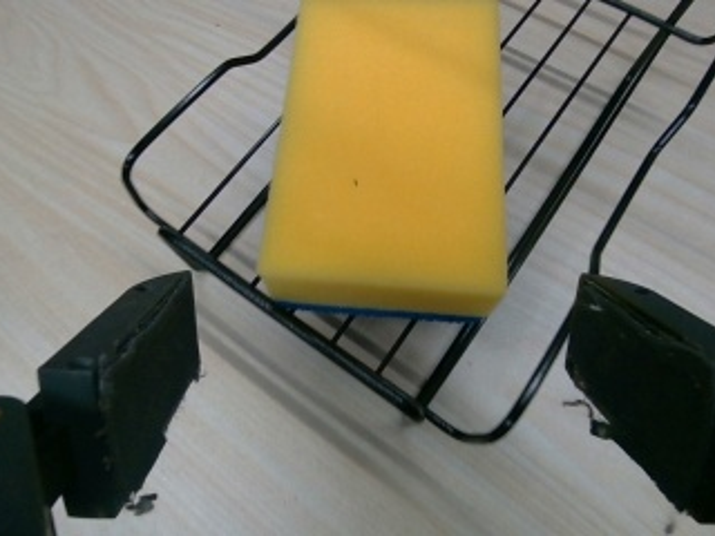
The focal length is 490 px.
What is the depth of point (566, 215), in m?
0.210
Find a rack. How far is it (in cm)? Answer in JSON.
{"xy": [365, 342], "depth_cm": 19.3}
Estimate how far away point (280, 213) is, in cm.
13.9
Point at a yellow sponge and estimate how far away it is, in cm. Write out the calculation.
Position in the image: (383, 242)
Opposite edges: (278, 158), (501, 158)
Span in pixels = 501 - 278 = 223 px
Actual span ≈ 6.6 cm
Depth = focal length · actual span / span in pixels = 490 · 6.6 / 223 = 14.5 cm
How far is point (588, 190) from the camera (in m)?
0.214
